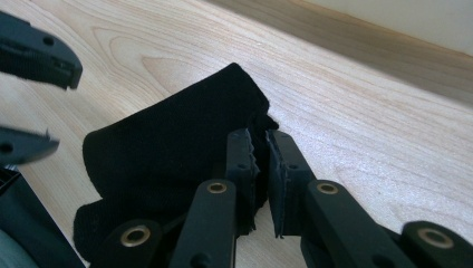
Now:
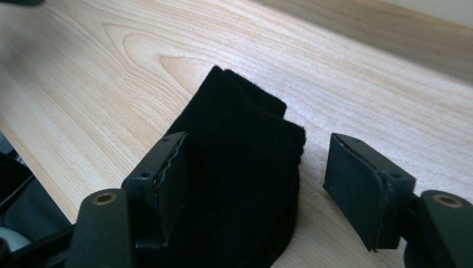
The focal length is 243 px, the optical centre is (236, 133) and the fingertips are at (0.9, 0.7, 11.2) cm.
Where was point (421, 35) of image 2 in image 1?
[368, 40]
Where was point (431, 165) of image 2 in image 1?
[374, 154]
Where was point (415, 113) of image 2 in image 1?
[362, 107]
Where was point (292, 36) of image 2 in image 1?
[260, 40]
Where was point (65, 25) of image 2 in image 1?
[57, 28]
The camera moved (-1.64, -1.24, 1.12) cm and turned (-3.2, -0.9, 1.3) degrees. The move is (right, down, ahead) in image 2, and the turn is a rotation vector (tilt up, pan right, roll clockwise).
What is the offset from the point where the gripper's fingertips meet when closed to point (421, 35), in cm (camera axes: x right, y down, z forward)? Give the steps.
Same point in image 1: (368, 40)
Lens distortion: small
With the camera's turn undone = (368, 40) rotated by (3.2, 0.9, -1.3) degrees = (374, 20)
Disparity in x = 374 - 421 = -47 px
Pixels from centre = 374 - 236 = 138 px
Depth = (focal length × move right - pixels from centre × move ahead) / disparity = (243 × (-1.64) - 138 × 1.12) / (-47) = (-398.52 - 154.56) / (-47) = -553.08 / (-47) = 11.8 cm
Right of the camera = (x - centre x) × depth / focal length = (421 - 236) × 11.8 / 243 = 9.0 cm
Down from the camera = (y - centre y) × depth / focal length = (35 - 133) × 11.8 / 243 = -4.8 cm
From the fingertips = (right, down, depth) - fingertips = (9.0, -4.8, 11.8) - (0.9, 0.7, 11.2) = (8.1, -5.5, 0.6) cm
Between the fingers? no
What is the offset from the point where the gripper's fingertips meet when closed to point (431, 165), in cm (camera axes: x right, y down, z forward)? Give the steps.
Same point in image 1: (374, 154)
Lens distortion: small
With the camera's turn undone = (374, 154) rotated by (3.2, 0.9, -1.3) degrees = (379, 137)
Disparity in x = 379 - 431 = -52 px
Pixels from centre = 379 - 236 = 143 px
Depth = (focal length × move right - pixels from centre × move ahead) / disparity = (243 × (-1.64) - 143 × 1.12) / (-52) = (-398.52 - 160.16) / (-52) = -558.68 / (-52) = 10.7 cm
Right of the camera = (x - centre x) × depth / focal length = (431 - 236) × 10.7 / 243 = 8.6 cm
Down from the camera = (y - centre y) × depth / focal length = (165 - 133) × 10.7 / 243 = 1.4 cm
From the fingertips = (right, down, depth) - fingertips = (8.6, 1.4, 10.7) - (0.9, 0.7, 11.2) = (7.7, 0.7, -0.5) cm
Between the fingers? no
